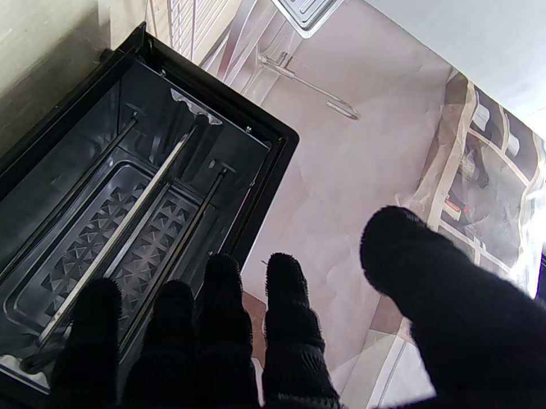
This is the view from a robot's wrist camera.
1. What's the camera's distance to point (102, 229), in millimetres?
340 mm
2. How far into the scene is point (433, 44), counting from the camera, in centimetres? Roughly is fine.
101 cm
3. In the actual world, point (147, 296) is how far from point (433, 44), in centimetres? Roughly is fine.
110 cm
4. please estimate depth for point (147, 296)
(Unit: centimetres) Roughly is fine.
33 cm
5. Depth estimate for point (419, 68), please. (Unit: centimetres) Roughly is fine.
94 cm
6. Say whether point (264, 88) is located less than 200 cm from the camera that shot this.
yes
